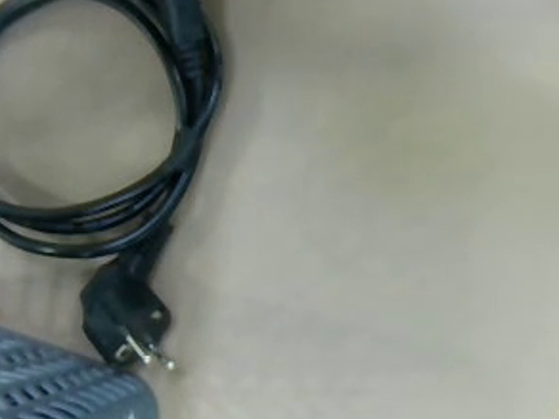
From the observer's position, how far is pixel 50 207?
34.3 cm

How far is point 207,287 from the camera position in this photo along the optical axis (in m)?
0.322

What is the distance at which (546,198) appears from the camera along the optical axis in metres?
0.289

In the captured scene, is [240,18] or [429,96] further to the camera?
[240,18]

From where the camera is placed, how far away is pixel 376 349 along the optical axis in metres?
0.303

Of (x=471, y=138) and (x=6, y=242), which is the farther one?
(x=6, y=242)

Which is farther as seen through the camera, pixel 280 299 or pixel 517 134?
pixel 280 299

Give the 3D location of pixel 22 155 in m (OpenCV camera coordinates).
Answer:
(-0.136, -0.030, 0.349)

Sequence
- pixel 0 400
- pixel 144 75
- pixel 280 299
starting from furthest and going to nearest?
1. pixel 144 75
2. pixel 280 299
3. pixel 0 400

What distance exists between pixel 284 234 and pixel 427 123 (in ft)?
0.267

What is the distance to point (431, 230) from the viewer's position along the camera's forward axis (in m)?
0.300

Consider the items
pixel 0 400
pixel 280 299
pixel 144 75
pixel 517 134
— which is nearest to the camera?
pixel 0 400

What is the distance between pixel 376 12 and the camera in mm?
311

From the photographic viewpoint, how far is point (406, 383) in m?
0.299

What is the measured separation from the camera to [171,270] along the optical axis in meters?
0.326

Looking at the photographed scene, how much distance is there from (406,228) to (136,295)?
0.124 meters

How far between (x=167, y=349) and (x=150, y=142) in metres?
0.099

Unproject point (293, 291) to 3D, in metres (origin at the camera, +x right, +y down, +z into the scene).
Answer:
(0.006, 0.037, 0.313)

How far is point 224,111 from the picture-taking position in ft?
1.064

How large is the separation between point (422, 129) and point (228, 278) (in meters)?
0.111

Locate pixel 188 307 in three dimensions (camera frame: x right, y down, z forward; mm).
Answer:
(-43, 45, 324)

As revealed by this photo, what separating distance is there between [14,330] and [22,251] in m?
0.041

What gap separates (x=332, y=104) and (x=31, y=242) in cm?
16.0
